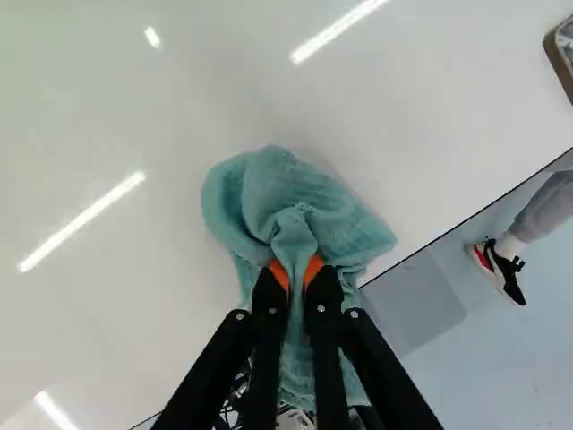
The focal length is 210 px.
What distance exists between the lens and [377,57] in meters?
0.183

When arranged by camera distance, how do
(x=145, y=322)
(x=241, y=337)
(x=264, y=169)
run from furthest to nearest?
(x=145, y=322) → (x=264, y=169) → (x=241, y=337)

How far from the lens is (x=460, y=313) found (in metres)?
1.046

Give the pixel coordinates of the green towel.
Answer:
[300, 193]

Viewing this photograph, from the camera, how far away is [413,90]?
7.34 inches

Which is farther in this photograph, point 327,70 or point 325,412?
point 327,70

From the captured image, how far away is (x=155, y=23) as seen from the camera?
0.180 meters

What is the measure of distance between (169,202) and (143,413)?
0.252m

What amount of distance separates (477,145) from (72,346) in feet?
1.527

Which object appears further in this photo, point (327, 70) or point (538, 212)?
point (538, 212)

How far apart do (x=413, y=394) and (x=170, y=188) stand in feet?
0.744

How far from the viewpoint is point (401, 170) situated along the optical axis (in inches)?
7.78

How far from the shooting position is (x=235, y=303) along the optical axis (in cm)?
22.0

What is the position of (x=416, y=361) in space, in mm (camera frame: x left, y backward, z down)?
(-635, -1097, 718)

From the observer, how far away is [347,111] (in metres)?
0.190

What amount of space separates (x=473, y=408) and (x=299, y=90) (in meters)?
1.798

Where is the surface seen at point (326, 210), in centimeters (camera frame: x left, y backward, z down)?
(-2.6, -17.8, -1.0)

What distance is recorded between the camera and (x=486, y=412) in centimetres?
114.9
